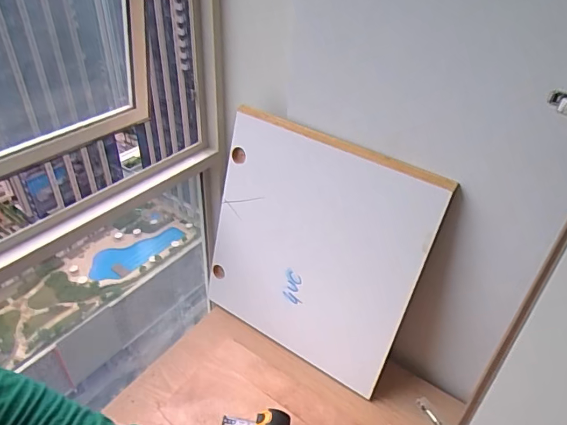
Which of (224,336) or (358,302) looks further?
(224,336)

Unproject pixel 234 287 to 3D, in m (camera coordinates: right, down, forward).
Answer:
(-0.113, 0.173, 1.005)

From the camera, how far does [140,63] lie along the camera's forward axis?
968 mm

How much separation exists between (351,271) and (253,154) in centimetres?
30.5

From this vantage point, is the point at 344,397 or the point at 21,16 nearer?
the point at 344,397

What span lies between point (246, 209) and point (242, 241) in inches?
3.16

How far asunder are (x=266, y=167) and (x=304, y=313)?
31.3 centimetres

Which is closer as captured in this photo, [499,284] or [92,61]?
[499,284]

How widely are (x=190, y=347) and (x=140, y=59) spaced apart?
646 millimetres

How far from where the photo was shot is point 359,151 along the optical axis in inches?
29.31

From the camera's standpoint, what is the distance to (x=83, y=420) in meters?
0.407

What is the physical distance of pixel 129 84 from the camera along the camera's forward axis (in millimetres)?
1011

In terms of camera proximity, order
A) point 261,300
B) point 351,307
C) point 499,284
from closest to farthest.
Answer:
point 499,284
point 351,307
point 261,300

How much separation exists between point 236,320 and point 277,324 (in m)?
0.117

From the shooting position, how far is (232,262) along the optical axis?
0.993 m

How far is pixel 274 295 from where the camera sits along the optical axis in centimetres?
93.9

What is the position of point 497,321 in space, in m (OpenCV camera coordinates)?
(0.378, 0.192, 0.764)

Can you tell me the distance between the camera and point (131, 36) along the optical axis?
2.949ft

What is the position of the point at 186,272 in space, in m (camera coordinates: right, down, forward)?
(-0.268, 0.165, 1.196)

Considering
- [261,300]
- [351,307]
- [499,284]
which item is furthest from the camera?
[261,300]

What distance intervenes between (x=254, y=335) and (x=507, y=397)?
544 millimetres

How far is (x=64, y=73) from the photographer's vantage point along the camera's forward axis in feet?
3.391

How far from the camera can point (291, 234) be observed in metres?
0.871
